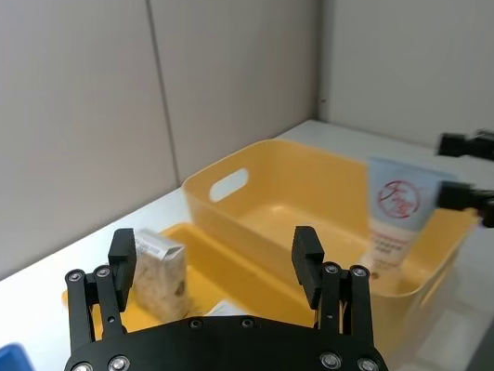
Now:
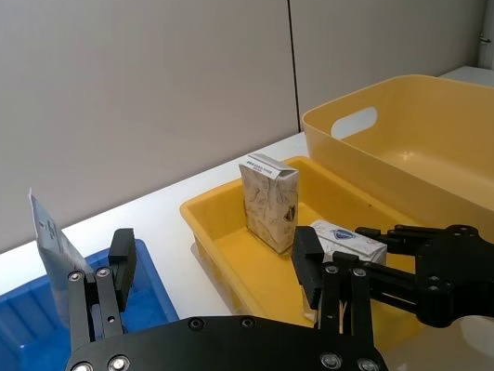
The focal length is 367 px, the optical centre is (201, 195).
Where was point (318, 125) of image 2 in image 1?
[198, 192]
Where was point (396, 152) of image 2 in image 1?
[268, 205]
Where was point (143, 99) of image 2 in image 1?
[10, 168]
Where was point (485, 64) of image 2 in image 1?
[323, 118]
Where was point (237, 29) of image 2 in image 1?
[111, 94]
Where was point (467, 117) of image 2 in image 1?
[320, 178]
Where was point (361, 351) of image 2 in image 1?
on the gripper
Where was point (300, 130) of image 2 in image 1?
[179, 184]
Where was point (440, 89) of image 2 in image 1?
[297, 153]
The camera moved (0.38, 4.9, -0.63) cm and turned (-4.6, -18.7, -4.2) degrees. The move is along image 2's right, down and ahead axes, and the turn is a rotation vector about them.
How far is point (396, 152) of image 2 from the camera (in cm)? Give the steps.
Match in image 1: (268, 205)
Lens distortion: small
Without the rotation = (268, 205) rotated by (4.6, 18.7, 4.2) degrees = (405, 185)
Shift in y = 185 − 152 = 33 px
Pixels from centre = 185 − 195 = -10 px
Depth = (focal length × move down − pixels from centre × move ahead) ÷ shift = (367 × 4.9 − (-10) × (-0.63)) ÷ 33 = (1798.3 − 6.3) ÷ 33 = 1792 ÷ 33 = 54.3 cm
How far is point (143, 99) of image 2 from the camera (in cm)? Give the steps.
Match in image 1: (10, 168)
Lens distortion: small
Without the rotation = (10, 168) rotated by (4.6, 18.7, 4.2) degrees = (146, 134)
Shift in y = 134 − 99 = 35 px
Pixels from centre = 134 − 195 = -61 px
Depth = (focal length × move down − pixels from centre × move ahead) ÷ shift = (367 × 4.9 − (-61) × (-0.63)) ÷ 35 = (1798.3 − 38.43) ÷ 35 = 1759.87 ÷ 35 = 50.3 cm
